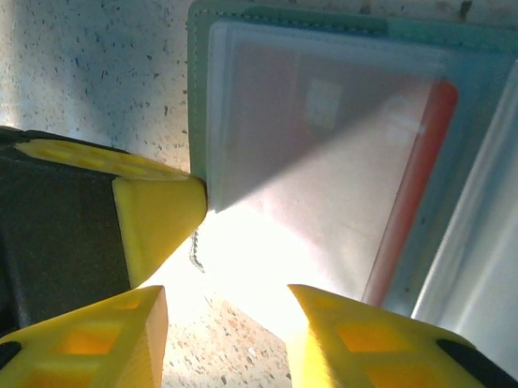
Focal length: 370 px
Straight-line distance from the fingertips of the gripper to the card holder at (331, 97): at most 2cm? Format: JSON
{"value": false}
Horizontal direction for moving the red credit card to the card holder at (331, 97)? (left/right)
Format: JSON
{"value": "left"}
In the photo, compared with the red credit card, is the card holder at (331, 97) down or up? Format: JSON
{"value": "up"}
